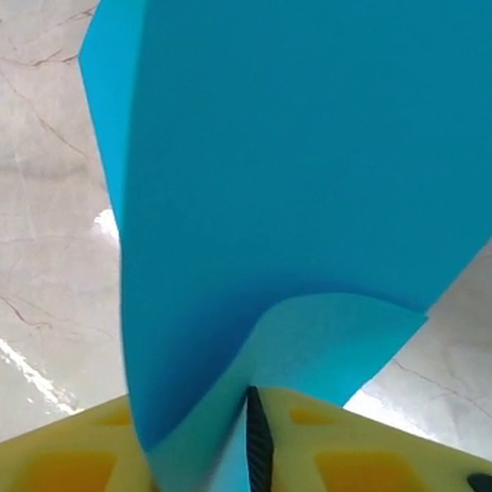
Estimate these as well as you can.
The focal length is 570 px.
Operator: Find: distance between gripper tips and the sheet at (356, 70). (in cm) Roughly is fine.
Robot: 7 cm, roughly.
